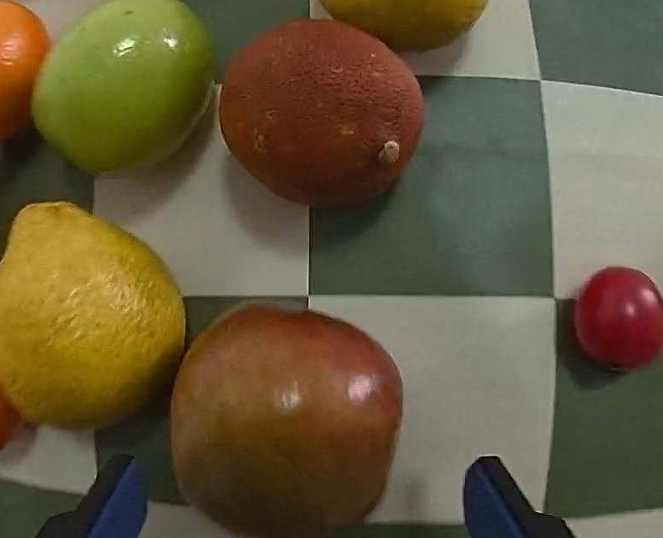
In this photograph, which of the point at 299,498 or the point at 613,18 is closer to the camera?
the point at 299,498

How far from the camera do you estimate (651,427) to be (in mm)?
152

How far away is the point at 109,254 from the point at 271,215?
0.06 m

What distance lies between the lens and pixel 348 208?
0.557 feet

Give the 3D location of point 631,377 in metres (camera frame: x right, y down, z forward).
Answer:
(0.102, 0.034, 0.155)

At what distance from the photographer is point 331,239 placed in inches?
6.67

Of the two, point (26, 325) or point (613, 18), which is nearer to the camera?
point (26, 325)

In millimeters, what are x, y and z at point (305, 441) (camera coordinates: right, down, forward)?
(-5, 37, 110)

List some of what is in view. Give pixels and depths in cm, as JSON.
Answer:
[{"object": "lemon", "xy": [78, 318], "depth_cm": 12.0}, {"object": "red-green apple", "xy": [287, 419], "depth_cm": 11.1}]

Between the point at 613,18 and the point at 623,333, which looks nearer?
the point at 623,333

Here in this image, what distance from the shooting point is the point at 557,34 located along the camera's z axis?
6.57 inches

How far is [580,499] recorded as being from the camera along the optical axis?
6.02 inches

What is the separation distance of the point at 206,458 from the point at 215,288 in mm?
70

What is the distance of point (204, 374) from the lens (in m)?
0.12

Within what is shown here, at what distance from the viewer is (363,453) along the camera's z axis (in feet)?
0.37

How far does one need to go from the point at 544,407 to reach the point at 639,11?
0.16m

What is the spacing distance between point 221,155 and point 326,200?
2.05 inches

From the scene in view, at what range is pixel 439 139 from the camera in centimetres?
16.8
